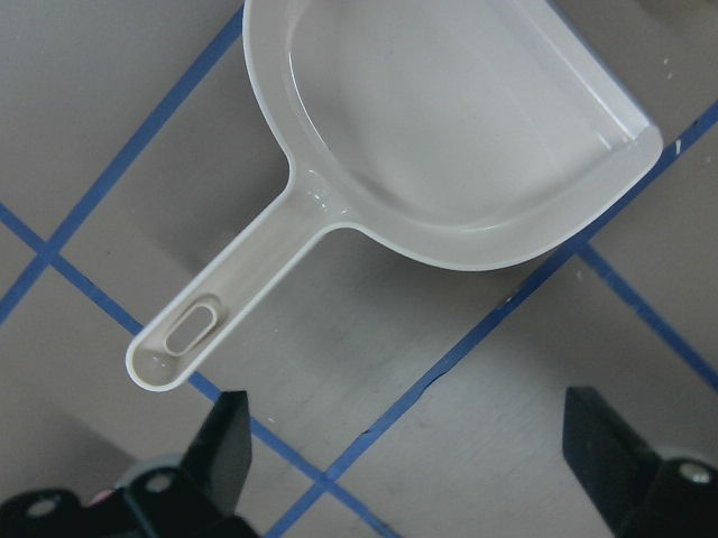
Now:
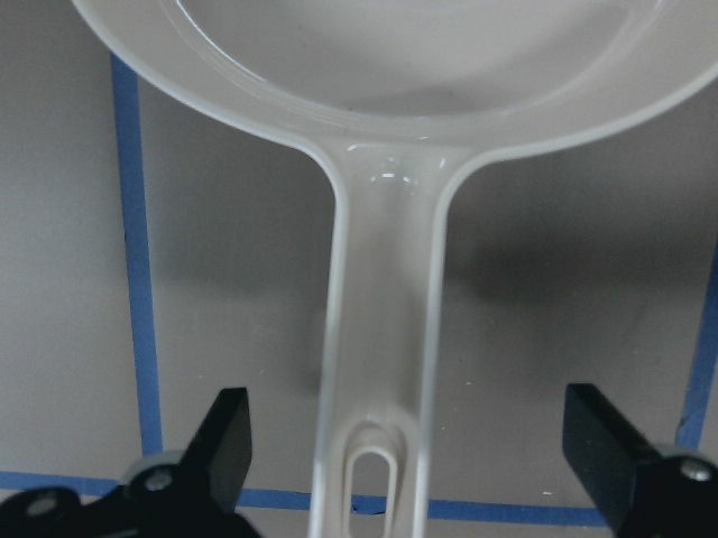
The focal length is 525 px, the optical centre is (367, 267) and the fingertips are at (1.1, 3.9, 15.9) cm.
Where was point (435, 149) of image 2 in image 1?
[346, 202]
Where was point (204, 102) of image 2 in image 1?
[261, 98]
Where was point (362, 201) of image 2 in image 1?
[296, 199]
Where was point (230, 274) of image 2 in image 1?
[196, 176]
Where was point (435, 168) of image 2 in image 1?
[339, 211]
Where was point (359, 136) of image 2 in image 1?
[322, 170]
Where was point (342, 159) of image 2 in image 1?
[301, 173]
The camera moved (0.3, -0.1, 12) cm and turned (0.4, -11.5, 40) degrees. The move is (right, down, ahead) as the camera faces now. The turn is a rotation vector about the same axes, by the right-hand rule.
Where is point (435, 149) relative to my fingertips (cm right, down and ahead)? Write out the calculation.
Match in image 1: (346, 202)
Lens distortion: small
Corrected for the turn = (346, 202) rotated by (-0.4, 11.5, -40) degrees = (408, 199)
Disparity in y = 199 - 149 = 50 px
Pixels from centre = 199 - 267 = -68 px
Depth = (focal length * move down - pixels from centre * move ahead) / disparity = (525 * (-0.1) - (-68) * 12) / 50 = (-52.5 - (-816)) / 50 = 763.5 / 50 = 15.3 cm
Right of the camera = (x - centre x) * depth / focal length = (435 - 367) * 15.3 / 525 = 2.0 cm
Down from the camera = (y - centre y) * depth / focal length = (149 - 267) * 15.3 / 525 = -3.4 cm
From the fingertips = (right, down, depth) - fingertips = (2.0, -3.4, 15.3) - (1.1, 3.9, 15.9) = (0.9, -7.3, -0.6) cm
Between the fingers? no
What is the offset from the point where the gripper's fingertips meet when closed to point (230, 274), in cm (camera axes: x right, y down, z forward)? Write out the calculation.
Match in image 1: (196, 176)
Lens distortion: small
Corrected for the turn = (196, 176) rotated by (-0.4, 11.5, -40) degrees = (283, 274)
Disparity in x = 283 - 230 = 53 px
Pixels from centre = 283 - 367 = -84 px
Depth = (focal length * move right - pixels from centre * move ahead) / disparity = (525 * 0.3 - (-84) * 12) / 53 = (157.5 - (-1008)) / 53 = 1165.5 / 53 = 22.0 cm
Right of the camera = (x - centre x) * depth / focal length = (230 - 367) * 22.0 / 525 = -5.7 cm
Down from the camera = (y - centre y) * depth / focal length = (274 - 267) * 22.0 / 525 = 0.3 cm
From the fingertips = (right, down, depth) - fingertips = (-5.7, 0.3, 22.0) - (1.1, 3.9, 15.9) = (-6.8, -3.6, 6.1) cm
Between the fingers? no
